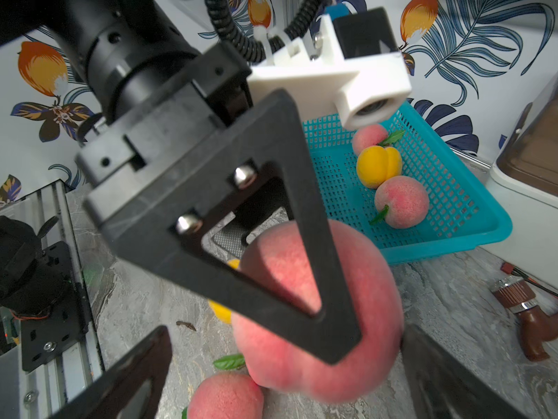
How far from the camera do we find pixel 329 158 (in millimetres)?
526

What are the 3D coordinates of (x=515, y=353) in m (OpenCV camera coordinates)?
(0.292, 0.165, 0.279)

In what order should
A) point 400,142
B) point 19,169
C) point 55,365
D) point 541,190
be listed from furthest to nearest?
point 19,169 → point 400,142 → point 55,365 → point 541,190

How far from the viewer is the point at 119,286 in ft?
1.300

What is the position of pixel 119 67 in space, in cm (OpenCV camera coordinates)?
(-6.0, -4.9, 8.9)

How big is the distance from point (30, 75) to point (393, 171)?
698 millimetres

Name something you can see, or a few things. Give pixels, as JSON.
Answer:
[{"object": "basket", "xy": [470, 232]}]

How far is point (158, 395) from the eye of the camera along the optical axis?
8.9 cm

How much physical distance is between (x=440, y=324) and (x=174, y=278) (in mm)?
364

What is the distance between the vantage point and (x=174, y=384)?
302mm

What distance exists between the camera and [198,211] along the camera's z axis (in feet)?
0.226

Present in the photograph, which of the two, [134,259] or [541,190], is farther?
[541,190]

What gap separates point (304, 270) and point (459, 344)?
0.331m

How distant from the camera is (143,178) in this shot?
2.62 inches

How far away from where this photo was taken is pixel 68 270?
412mm

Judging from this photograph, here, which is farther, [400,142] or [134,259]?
[400,142]

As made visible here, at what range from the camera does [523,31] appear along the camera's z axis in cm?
35.4

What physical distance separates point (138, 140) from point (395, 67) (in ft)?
0.347
